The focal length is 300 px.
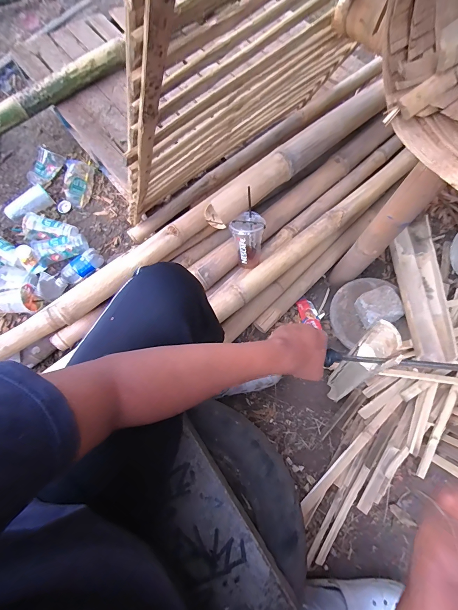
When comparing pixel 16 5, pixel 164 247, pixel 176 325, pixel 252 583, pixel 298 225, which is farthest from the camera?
pixel 16 5

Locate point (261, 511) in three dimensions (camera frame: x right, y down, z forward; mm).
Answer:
(67, 425, 596)

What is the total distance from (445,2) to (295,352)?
1.421 ft

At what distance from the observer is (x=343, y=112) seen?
0.882 m

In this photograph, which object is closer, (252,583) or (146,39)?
(146,39)

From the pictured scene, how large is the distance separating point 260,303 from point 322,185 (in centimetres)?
42.1

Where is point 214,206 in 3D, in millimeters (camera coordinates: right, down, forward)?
(-38, -252, 776)

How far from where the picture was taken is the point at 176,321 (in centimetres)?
41.6

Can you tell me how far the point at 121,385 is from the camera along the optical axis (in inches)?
12.09

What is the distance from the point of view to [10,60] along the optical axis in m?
1.316

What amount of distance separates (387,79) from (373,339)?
1.202ft

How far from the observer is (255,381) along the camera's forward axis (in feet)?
2.691

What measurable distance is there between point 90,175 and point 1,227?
0.358 m

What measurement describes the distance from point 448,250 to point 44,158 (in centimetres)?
145.7

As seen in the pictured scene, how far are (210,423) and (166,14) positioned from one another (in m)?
0.639

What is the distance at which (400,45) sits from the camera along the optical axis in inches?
13.17

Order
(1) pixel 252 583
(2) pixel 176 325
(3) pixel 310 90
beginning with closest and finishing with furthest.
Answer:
(2) pixel 176 325, (1) pixel 252 583, (3) pixel 310 90

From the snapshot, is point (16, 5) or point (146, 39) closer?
point (146, 39)

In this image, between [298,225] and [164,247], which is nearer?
[164,247]

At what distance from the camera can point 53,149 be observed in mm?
1186

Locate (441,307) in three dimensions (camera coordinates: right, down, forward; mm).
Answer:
(605, 8, 850)

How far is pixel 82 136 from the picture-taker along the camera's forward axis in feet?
3.687

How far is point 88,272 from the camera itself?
0.962 meters
